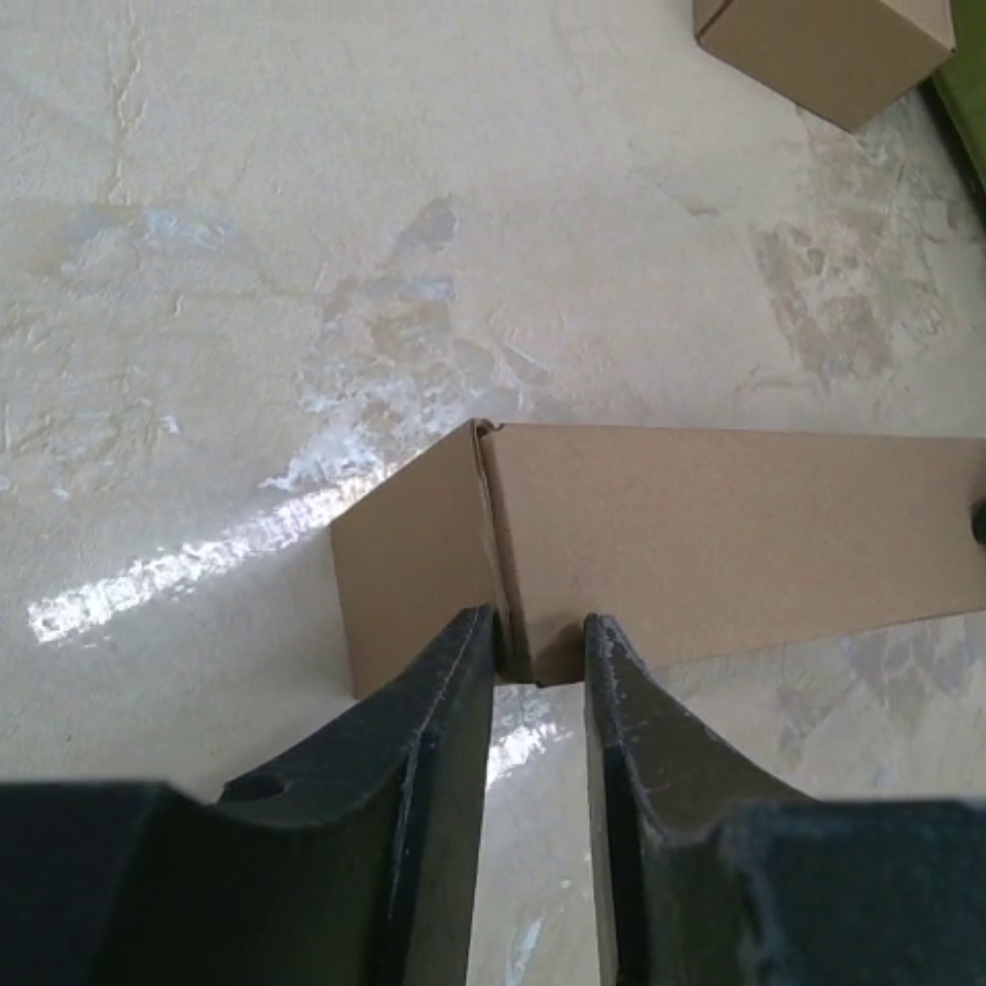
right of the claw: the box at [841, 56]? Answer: Yes
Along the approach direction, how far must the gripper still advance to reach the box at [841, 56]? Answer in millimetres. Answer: About 325 millimetres along the axis.
